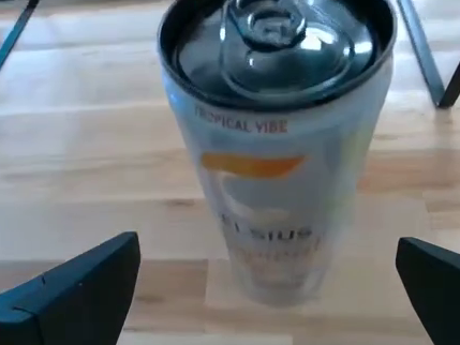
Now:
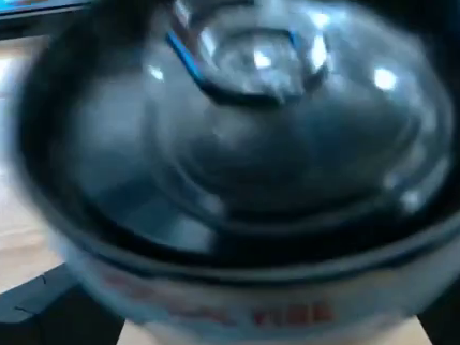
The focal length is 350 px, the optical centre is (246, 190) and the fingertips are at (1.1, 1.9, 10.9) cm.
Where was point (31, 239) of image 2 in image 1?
[96, 163]
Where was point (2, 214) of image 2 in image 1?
[75, 144]
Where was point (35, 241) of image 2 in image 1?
[100, 165]
